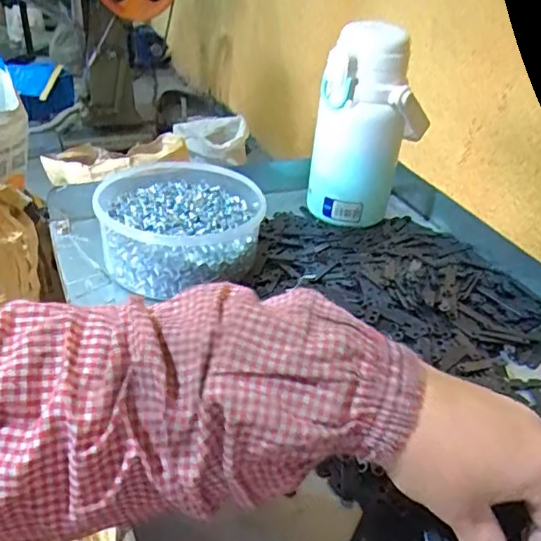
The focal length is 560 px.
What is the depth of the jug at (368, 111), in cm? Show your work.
Endpoints: (385, 22), (359, 227)
Physical size ≈ 21.5 cm
Size in the image = √((385 - 359)² + (227 - 22)²) = 207 px
Depth = focal length × physical size / size in the image = 560 × 21.5 / 207 = 58.2 cm
